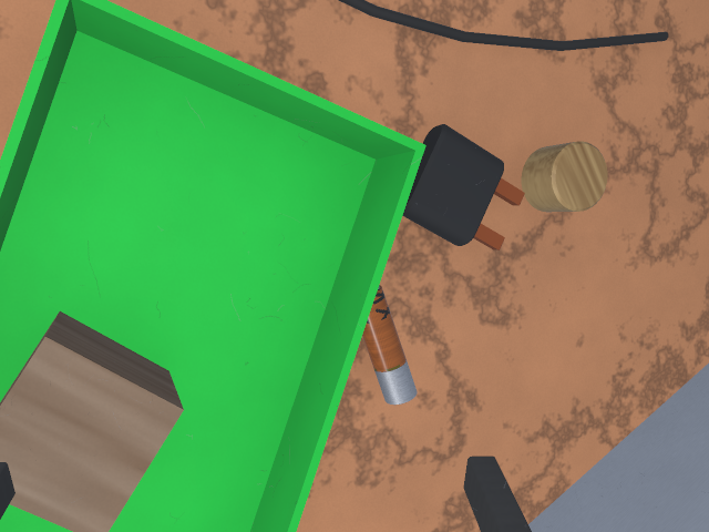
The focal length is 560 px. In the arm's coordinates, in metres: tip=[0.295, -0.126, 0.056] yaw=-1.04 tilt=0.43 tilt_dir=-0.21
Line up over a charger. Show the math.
Charger: pixel (458, 188)
Going straight down, the gripper lands at: (175, 348)
Gap right in the picture: about 0.117 m
Gap up in the picture: about 0.061 m
Picture right, in the arm's axes = (cos(yaw), sin(yaw)) = (cos(-1.04), sin(-1.04)) = (0.506, -0.862)
Picture up, in the arm's axes = (-sin(yaw), cos(yaw)) = (0.862, 0.506)
Move = gap right * picture right + gap up * picture up = 0.117 * (0.506, -0.862) + 0.061 * (0.862, 0.506) = (0.112, -0.070) m
Goal = tip + move = (0.295, -0.126) + (0.112, -0.070) = (0.407, -0.196) m
Length of the move = sqrt(0.112^2 + (-0.070)^2) = 0.132 m
Lined up before moving (within 0.02 m)? 0.132 >= 0.02, so no
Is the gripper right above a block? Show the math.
Block: pixel (78, 427)
Going straight down, the gripper lands at: (175, 348)
Gap right in the picture: about -0.034 m
Gap up in the picture: about -0.010 m
Picture right, in the arm's axes = (cos(yaw), sin(yaw)) = (cos(-1.04), sin(-1.04)) = (0.506, -0.862)
Picture up, in the arm's axes = (-sin(yaw), cos(yaw)) = (0.862, 0.506)
Move = gap right * picture right + gap up * picture up = -0.034 * (0.506, -0.862) + (-0.010) * (0.862, 0.506) = (-0.026, 0.024) m
Goal = tip + move = (0.295, -0.126) + (-0.026, 0.024) = (0.269, -0.102) m
Length of the move = sqrt((-0.026)^2 + 0.024^2) = 0.035 m
Lined up (within 0.02 m)? 0.035 >= 0.02, so no
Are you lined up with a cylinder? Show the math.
Cylinder: pixel (564, 177)
Going straight down, the gripper lands at: (175, 348)
Gap right in the picture: about 0.166 m
Gap up in the picture: about 0.065 m
Picture right, in the arm's axes = (cos(yaw), sin(yaw)) = (cos(-1.04), sin(-1.04)) = (0.506, -0.862)
Picture up, in the arm's axes = (-sin(yaw), cos(yaw)) = (0.862, 0.506)
Move = gap right * picture right + gap up * picture up = 0.166 * (0.506, -0.862) + 0.065 * (0.862, 0.506) = (0.140, -0.110) m
Goal = tip + move = (0.295, -0.126) + (0.140, -0.110) = (0.435, -0.236) m
Length of the move = sqrt(0.140^2 + (-0.110)^2) = 0.178 m
Lined up (within 0.02 m)? 0.178 >= 0.02, so no
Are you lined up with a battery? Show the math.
Battery: pixel (388, 354)
Going straight down, the gripper lands at: (175, 348)
Gap right in the picture: about 0.085 m
Gap up in the picture: about -0.007 m
Picture right, in the arm's axes = (cos(yaw), sin(yaw)) = (cos(-1.04), sin(-1.04)) = (0.506, -0.862)
Picture up, in the arm's axes = (-sin(yaw), cos(yaw)) = (0.862, 0.506)
Move = gap right * picture right + gap up * picture up = 0.085 * (0.506, -0.862) + (-0.007) * (0.862, 0.506) = (0.037, -0.077) m
Goal = tip + move = (0.295, -0.126) + (0.037, -0.077) = (0.332, -0.203) m
Length of the move = sqrt(0.037^2 + (-0.077)^2) = 0.085 m
Lined up (within 0.02 m)? 0.085 >= 0.02, so no
